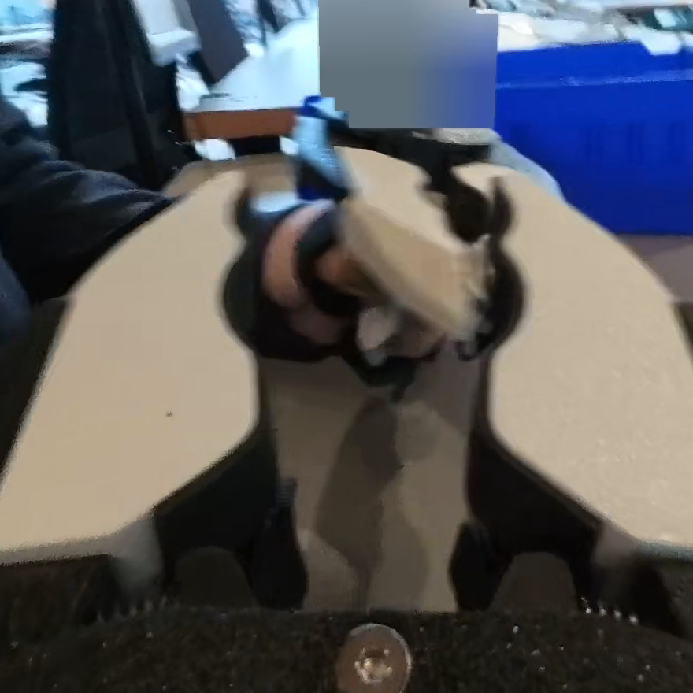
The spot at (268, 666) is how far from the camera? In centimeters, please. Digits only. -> 5.4
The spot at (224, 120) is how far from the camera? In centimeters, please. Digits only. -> 65.5
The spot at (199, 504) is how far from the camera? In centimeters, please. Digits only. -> 7.1
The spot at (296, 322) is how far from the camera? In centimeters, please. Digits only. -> 28.5
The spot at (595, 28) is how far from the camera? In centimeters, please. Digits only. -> 110.0
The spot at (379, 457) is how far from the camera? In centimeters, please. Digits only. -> 24.8
